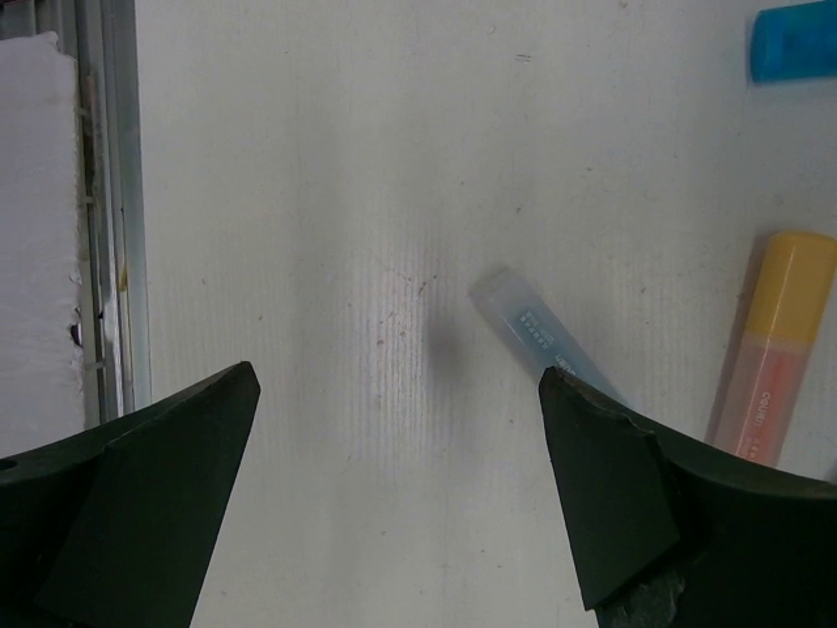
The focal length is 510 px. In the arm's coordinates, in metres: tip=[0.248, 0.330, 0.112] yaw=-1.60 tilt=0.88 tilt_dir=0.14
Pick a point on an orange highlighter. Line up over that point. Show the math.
Orange highlighter: pixel (801, 261)
Spot straight below the gripper: (447, 352)
Error right in the picture ≈ 0.137 m
Error up in the picture ≈ 0.039 m
Picture right, in the arm's axes = (cos(yaw), sin(yaw)) = (cos(-1.60), sin(-1.60)) = (-0.029, -1.000)
Picture up, in the arm's axes = (-sin(yaw), cos(yaw)) = (1.000, -0.029)
Move = error right * picture right + error up * picture up = 0.137 * (-0.029, -1.000) + 0.039 * (1.000, -0.029) = (0.035, -0.138) m
Goal = tip + move = (0.248, 0.330) + (0.035, -0.138) = (0.283, 0.192) m
Length of the move = sqrt(0.035^2 + (-0.138)^2) = 0.142 m
Lined up before moving (within 0.02 m)? 0.142 >= 0.02, so no
